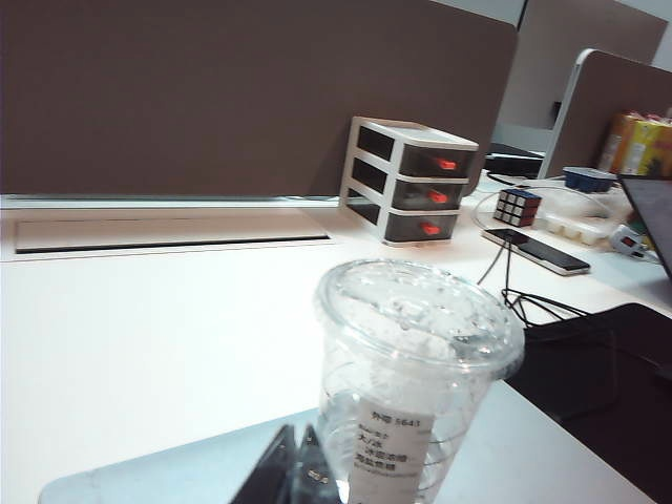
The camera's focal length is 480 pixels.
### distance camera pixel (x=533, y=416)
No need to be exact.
358 millimetres.

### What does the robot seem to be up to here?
It seems to be reaching towards a clear plastic cup on the desk, perhaps to pick it up.

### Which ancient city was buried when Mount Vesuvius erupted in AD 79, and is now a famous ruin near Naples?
That city was Pompeii.

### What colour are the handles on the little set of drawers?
The drawer handles are a bright orange-red.

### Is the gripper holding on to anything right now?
It doesn't appear to be gripping anything, though its dark tip is right by the clear plastic cup.

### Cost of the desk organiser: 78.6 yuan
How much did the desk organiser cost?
The desk organiser cost 78.6 yuan.

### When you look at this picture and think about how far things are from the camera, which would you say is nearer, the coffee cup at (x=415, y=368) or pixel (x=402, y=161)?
The coffee cup at (x=415, y=368).

